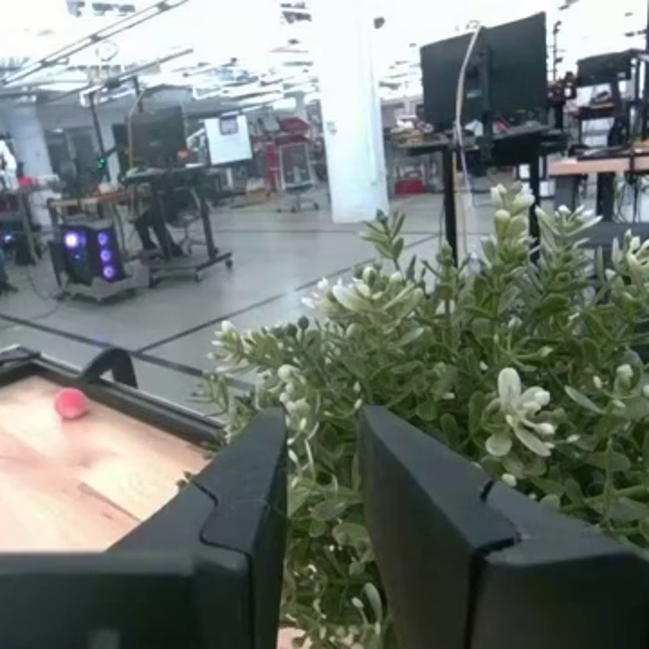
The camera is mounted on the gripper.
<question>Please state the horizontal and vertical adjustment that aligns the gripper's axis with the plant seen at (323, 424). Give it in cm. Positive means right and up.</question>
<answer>[0.5, -2.5]</answer>
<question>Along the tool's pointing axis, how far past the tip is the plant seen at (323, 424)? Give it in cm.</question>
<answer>4.4</answer>
